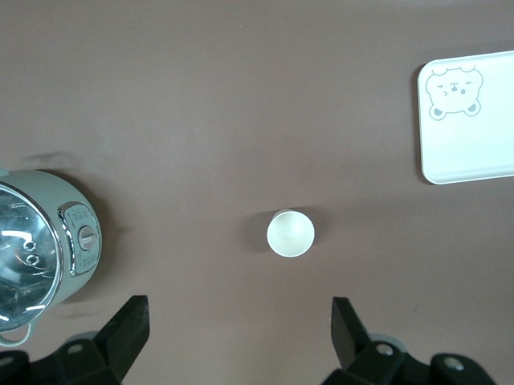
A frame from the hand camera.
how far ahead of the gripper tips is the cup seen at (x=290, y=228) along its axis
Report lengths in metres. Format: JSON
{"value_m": 0.373}
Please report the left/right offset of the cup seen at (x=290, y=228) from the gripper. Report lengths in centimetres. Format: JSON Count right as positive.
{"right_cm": 6.3}
